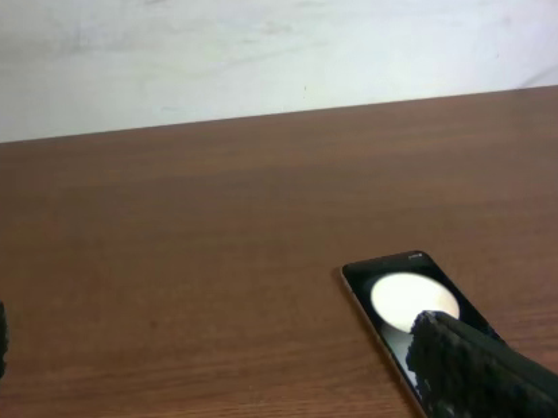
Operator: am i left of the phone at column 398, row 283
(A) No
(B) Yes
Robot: B
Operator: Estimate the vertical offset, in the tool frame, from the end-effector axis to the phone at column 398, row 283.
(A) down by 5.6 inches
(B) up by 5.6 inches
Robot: A
